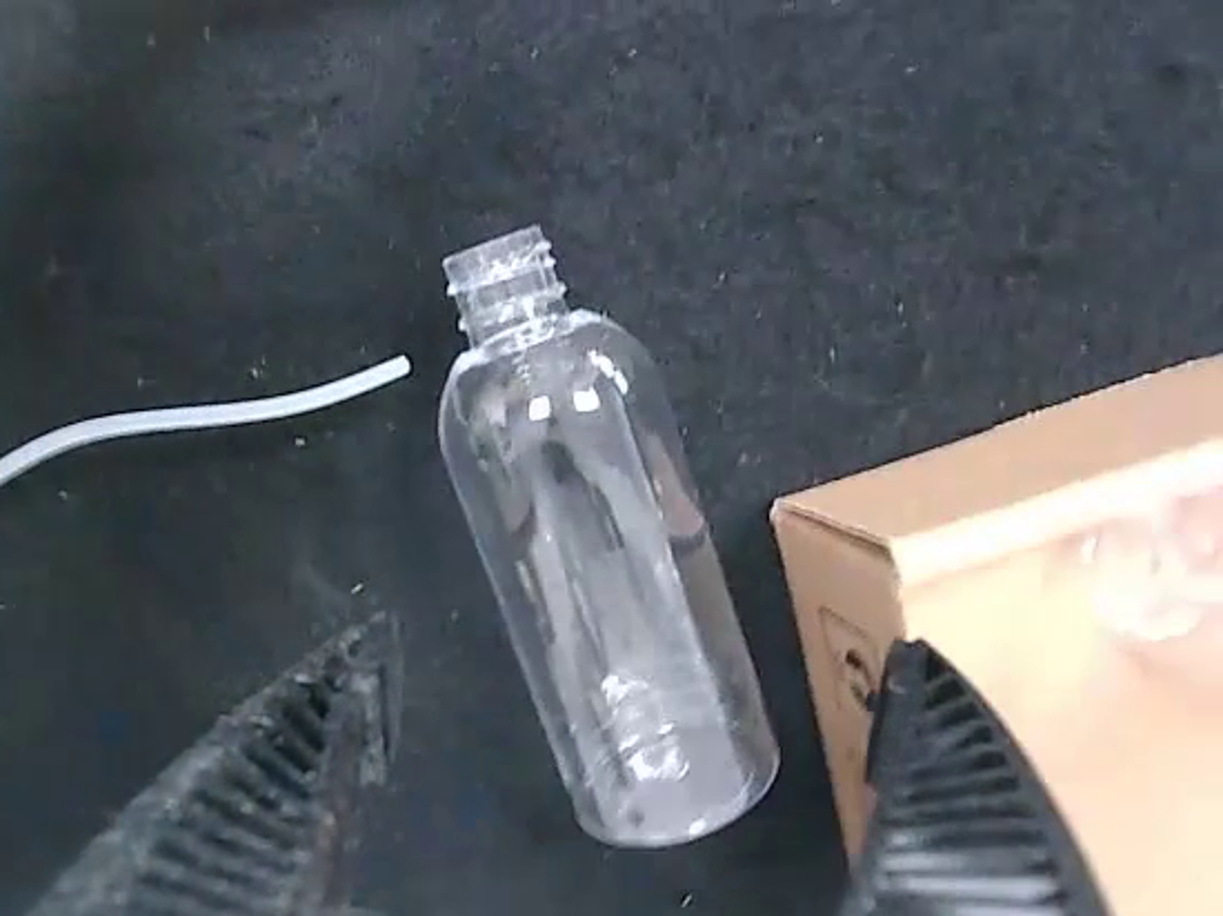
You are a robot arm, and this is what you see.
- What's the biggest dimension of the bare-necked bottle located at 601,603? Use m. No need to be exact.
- A ruler laid along the bare-necked bottle located at 601,603 would read about 0.12m.
